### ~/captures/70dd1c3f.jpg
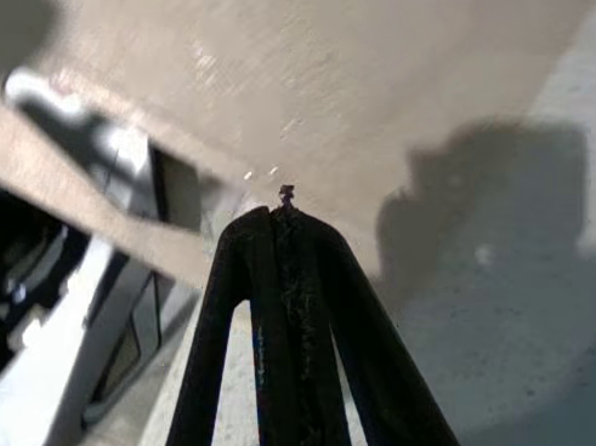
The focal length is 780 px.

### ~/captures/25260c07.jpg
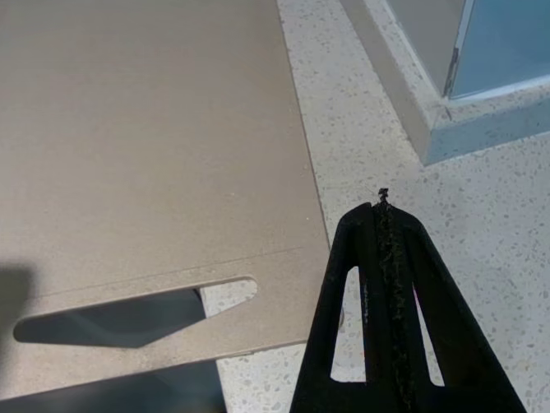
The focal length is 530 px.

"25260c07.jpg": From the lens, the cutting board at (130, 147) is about 405 millimetres away.
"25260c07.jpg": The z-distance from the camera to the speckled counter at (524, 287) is 319 millimetres.
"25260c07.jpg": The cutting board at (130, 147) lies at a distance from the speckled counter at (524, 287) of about 294 millimetres.
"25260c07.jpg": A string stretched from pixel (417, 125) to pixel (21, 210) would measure 283 millimetres.
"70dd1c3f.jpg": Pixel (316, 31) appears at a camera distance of 337 millimetres.
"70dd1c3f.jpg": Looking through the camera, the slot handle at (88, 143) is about 340 millimetres away.
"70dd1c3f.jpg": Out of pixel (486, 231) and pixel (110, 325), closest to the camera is pixel (486, 231).
